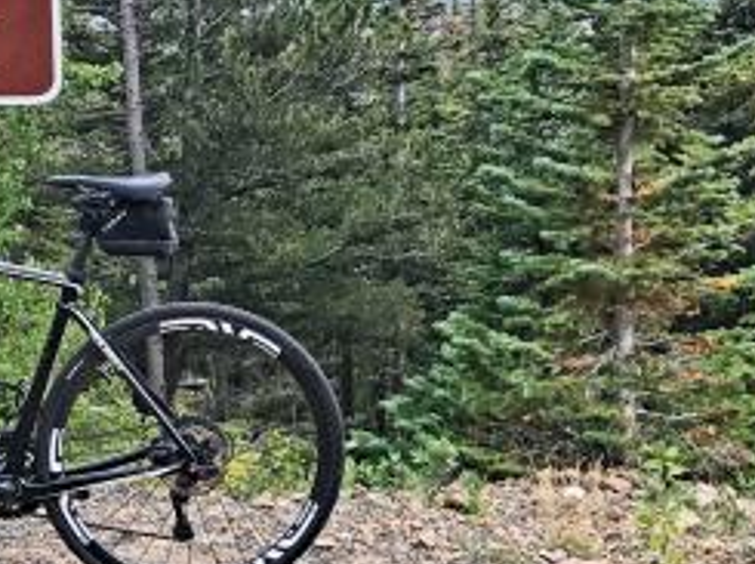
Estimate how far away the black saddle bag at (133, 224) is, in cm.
398.8
